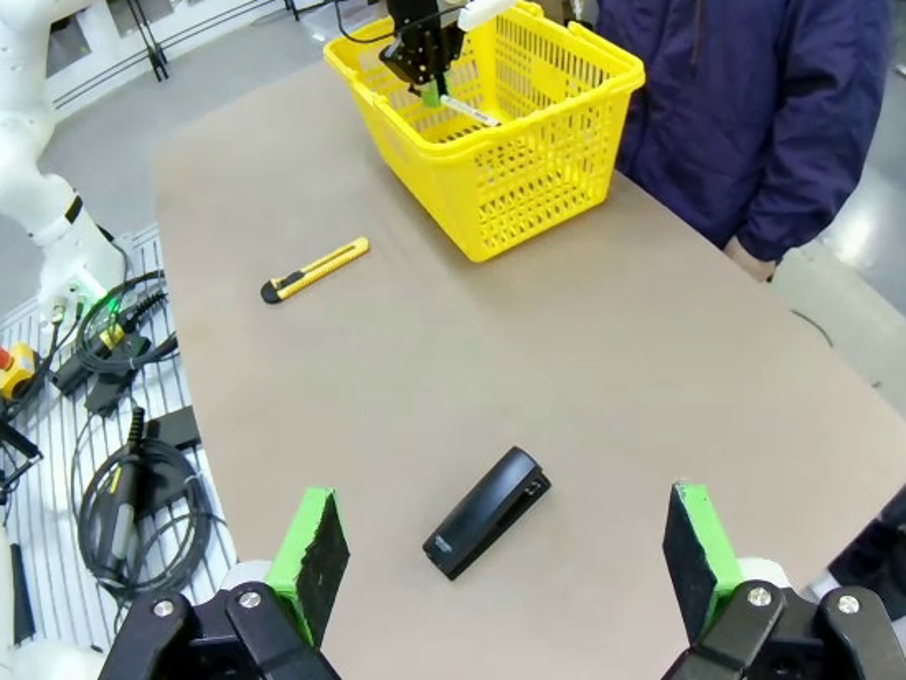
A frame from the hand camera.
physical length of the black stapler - 11.2 centimetres.
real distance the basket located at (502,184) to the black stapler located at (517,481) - 29.1 centimetres.
